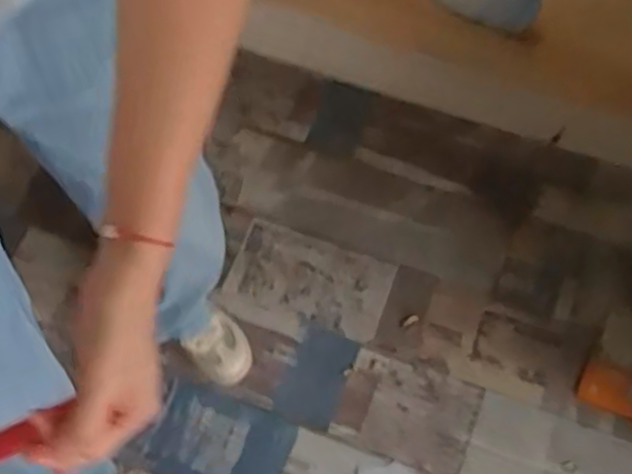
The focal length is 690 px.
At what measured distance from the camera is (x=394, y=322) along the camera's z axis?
47.50 inches

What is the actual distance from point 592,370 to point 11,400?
35.38 inches

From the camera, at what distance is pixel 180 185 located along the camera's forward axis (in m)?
0.399

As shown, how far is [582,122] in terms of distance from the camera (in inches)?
52.01

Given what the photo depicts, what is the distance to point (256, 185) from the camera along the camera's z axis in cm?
132.4

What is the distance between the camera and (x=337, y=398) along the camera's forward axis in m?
1.140

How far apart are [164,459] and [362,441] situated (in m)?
0.326

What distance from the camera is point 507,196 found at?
1.337 meters

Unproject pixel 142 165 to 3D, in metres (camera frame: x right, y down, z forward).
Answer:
(-0.100, -0.039, 0.403)

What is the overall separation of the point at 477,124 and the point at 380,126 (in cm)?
18.5

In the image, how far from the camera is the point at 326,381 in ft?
3.797

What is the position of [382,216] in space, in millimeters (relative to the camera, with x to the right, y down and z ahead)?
(117, -30, 1311)

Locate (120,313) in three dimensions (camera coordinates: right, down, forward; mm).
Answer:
(-113, 45, 392)

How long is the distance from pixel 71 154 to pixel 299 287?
0.654 metres

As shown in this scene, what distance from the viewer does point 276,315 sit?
121.8cm

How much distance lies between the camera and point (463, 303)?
122.7 centimetres

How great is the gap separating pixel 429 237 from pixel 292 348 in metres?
0.326
